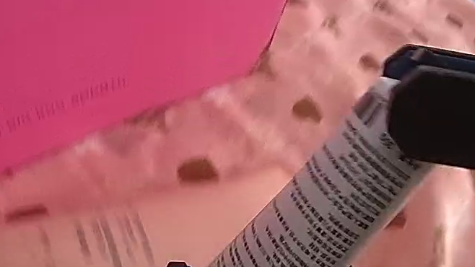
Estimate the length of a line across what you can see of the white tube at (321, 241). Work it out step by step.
True span ≈ 2.4 cm
Edge pixels: (274, 198), (349, 266)
Apparent span = √((349 - 274)² + (266 - 198)²) = 101 px
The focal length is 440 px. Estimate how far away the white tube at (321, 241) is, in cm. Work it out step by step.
Depth = focal length · true span / apparent span = 440 · 2.4 / 101 = 10.5 cm
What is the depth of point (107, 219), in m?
0.153
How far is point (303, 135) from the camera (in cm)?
23.7
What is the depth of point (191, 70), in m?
0.219
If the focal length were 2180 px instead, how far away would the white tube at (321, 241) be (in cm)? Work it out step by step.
Depth = focal length · true span / apparent span = 2180 · 2.4 / 101 = 51.8 cm
